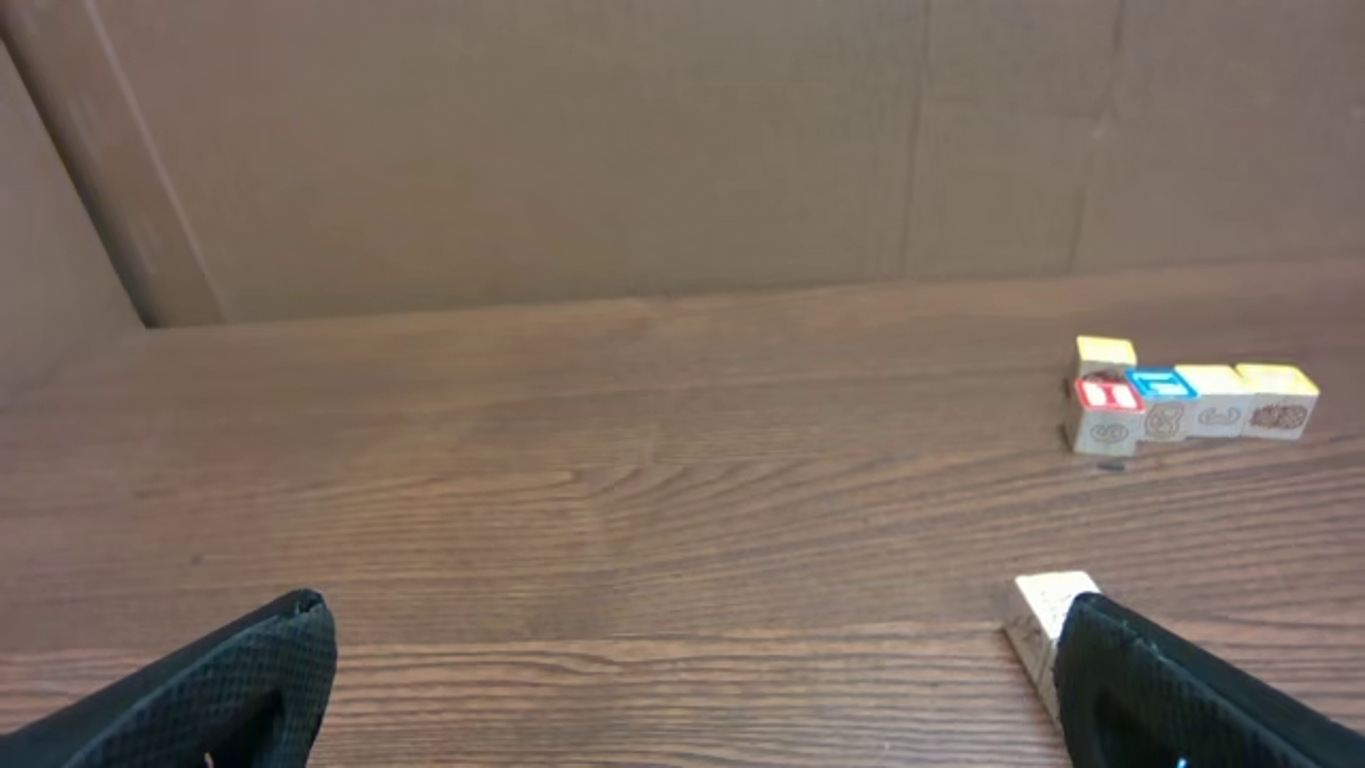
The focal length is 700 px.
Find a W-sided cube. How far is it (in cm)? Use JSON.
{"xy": [1105, 412], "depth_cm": 37.0}
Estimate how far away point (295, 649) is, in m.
0.08
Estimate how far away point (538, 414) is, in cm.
46.3
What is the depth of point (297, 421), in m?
0.48
